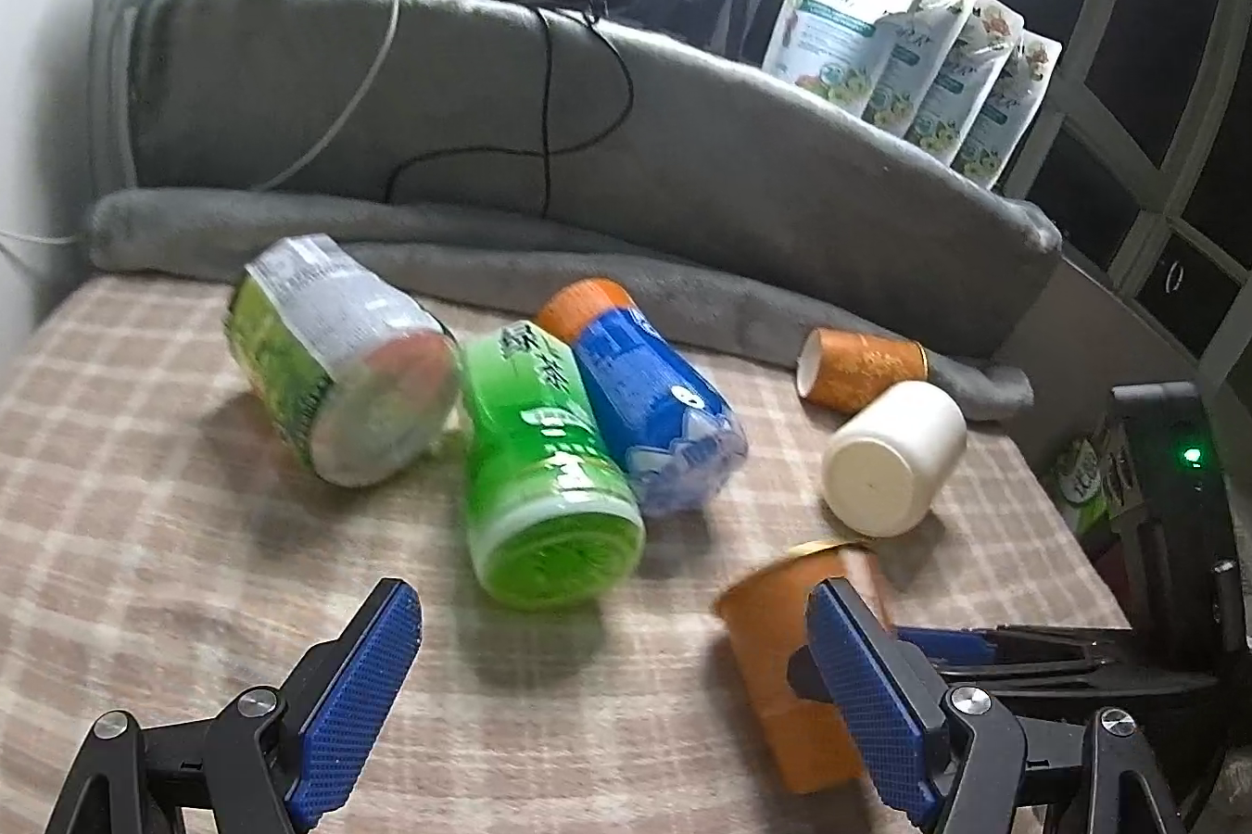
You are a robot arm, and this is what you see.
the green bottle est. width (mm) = 53
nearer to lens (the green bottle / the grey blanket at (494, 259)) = green bottle
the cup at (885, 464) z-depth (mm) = 278
